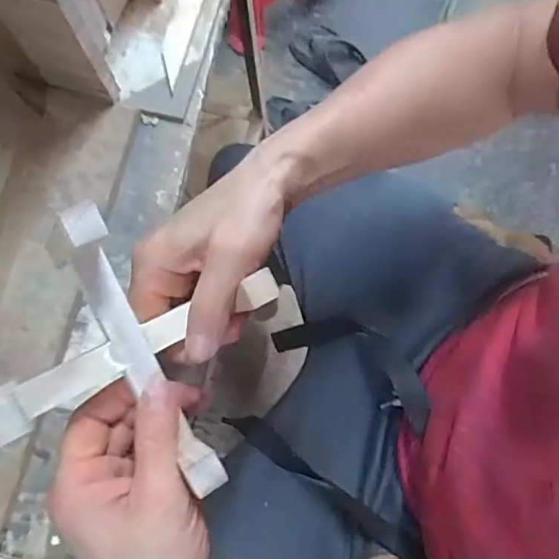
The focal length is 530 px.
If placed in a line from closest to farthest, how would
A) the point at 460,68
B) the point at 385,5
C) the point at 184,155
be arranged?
1. the point at 460,68
2. the point at 184,155
3. the point at 385,5

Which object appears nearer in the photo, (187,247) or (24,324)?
(187,247)

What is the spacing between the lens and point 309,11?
131.1 centimetres

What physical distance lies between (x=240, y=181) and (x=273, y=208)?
0.030 metres

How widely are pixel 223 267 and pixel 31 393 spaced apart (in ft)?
0.398

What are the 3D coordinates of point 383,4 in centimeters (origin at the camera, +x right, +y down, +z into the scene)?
(26.6, -70.0, 134.9)

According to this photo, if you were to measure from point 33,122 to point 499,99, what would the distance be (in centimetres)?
45.6

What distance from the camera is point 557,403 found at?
265mm

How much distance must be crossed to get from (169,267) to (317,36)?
1.160 m

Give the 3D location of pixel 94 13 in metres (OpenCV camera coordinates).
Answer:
(-0.197, -0.283, 0.567)

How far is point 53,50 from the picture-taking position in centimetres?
52.1

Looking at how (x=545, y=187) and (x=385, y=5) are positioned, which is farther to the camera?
(x=385, y=5)

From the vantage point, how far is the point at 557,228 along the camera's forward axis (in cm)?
123.1

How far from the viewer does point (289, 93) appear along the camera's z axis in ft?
4.203

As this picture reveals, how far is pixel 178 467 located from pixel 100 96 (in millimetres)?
439

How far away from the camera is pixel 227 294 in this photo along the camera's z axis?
0.964 ft

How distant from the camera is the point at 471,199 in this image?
125.5cm

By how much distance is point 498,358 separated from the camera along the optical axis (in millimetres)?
351

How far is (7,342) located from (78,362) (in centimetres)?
26.6

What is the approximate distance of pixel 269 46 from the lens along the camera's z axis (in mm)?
1298

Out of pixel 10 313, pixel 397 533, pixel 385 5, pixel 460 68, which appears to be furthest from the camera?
pixel 385 5

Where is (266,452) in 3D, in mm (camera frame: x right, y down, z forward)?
(-13, 174, 530)

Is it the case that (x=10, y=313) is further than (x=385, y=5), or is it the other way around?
(x=385, y=5)
